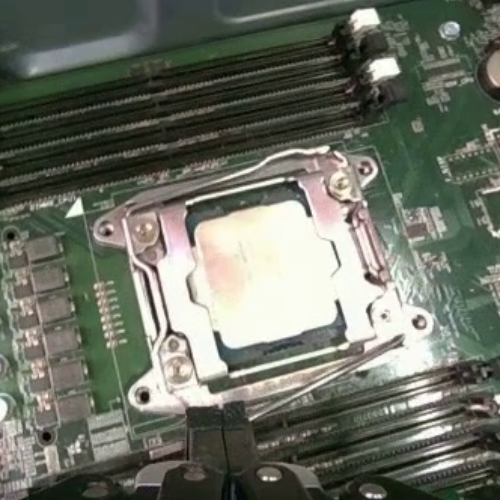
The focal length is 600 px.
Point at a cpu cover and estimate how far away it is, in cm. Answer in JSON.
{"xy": [155, 276], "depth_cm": 19.6}
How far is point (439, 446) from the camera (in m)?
0.184
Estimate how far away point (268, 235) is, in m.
0.198
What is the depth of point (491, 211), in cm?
21.1
